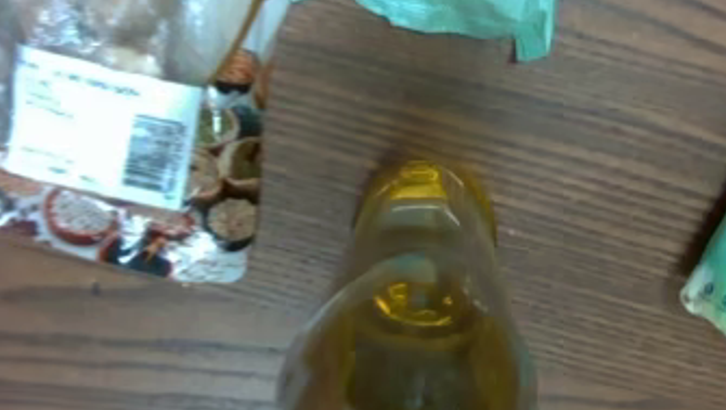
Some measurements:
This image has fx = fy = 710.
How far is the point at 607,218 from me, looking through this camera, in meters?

about 0.223 m

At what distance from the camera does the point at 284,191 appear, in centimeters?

about 23.3 cm

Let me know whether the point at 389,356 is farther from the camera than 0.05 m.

yes

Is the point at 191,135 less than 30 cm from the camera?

yes

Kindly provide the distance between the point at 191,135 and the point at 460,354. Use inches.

about 5.1 in

